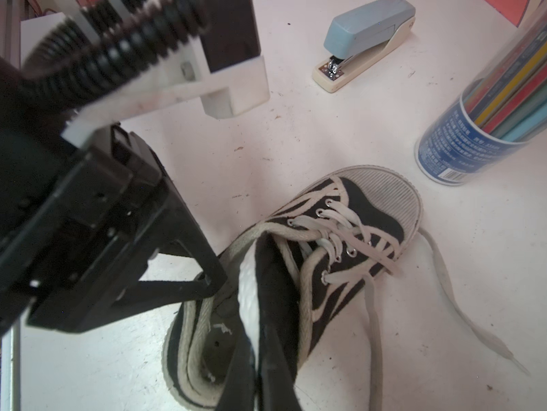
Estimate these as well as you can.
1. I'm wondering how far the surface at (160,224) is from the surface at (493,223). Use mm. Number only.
317
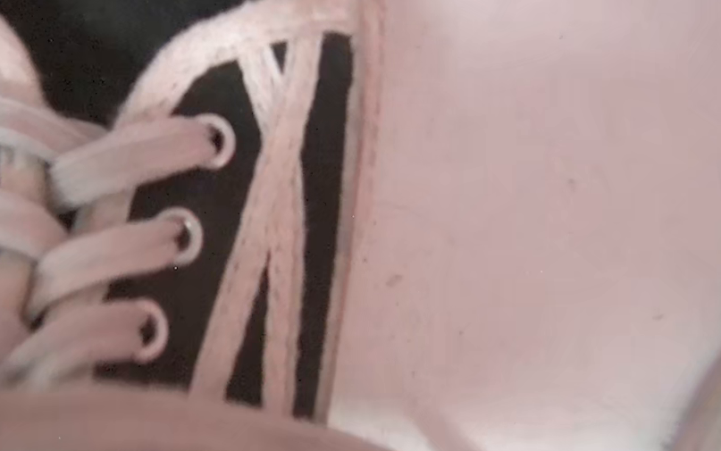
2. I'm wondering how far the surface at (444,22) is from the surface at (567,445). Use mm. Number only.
97
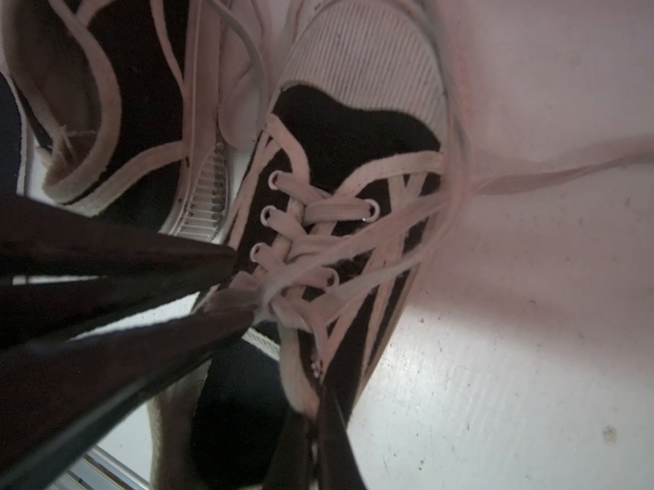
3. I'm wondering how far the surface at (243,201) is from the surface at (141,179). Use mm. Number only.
54
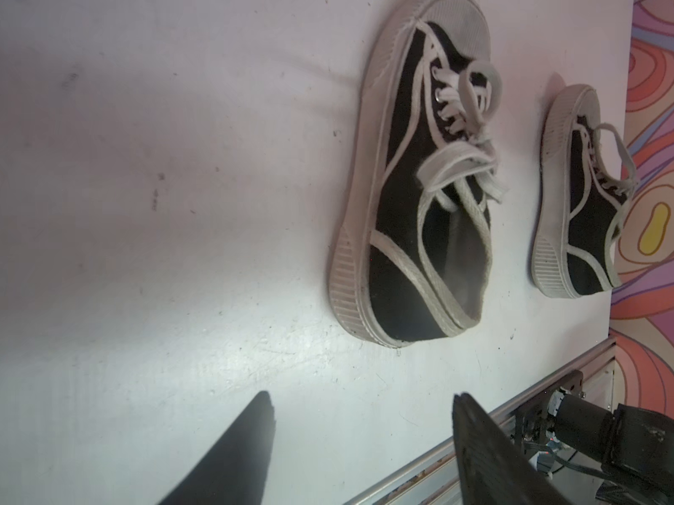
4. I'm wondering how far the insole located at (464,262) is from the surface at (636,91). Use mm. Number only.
684
